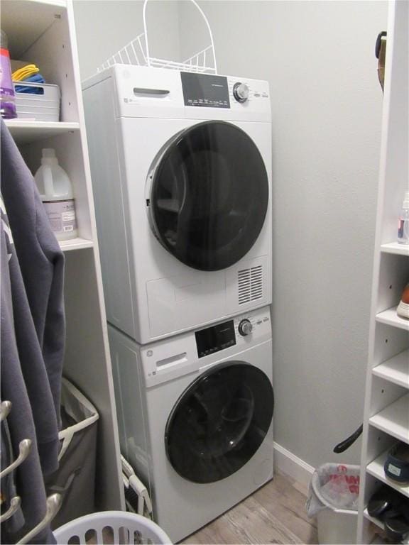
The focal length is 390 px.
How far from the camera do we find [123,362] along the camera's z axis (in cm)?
144

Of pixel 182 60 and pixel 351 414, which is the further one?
pixel 182 60

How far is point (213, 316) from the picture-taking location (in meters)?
1.46

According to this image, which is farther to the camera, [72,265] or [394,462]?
[72,265]

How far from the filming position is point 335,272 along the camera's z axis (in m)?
1.48

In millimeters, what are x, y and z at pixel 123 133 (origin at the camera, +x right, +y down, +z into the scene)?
(-244, -417, 1161)

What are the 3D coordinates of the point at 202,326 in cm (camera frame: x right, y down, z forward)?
(-1, 20, 146)

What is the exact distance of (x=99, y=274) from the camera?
121 centimetres

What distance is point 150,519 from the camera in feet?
4.44

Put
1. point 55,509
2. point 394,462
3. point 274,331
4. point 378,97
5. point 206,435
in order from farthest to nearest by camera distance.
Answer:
1. point 274,331
2. point 206,435
3. point 378,97
4. point 394,462
5. point 55,509

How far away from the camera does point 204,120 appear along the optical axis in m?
1.29

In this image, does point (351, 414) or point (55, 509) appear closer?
point (55, 509)

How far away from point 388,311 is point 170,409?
0.81 m

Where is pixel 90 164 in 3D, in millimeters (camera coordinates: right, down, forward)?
(-409, -389, 1387)

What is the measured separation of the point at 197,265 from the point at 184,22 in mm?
1365

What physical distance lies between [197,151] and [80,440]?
3.63 ft

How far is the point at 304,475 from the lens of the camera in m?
1.78

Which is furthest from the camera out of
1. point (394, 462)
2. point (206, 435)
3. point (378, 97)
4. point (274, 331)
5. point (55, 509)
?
point (274, 331)

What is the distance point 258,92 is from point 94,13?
89cm

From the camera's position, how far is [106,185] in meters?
1.30

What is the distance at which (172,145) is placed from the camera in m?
1.20

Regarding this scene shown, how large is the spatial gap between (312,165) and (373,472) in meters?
1.05

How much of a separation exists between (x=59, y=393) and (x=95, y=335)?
40 cm
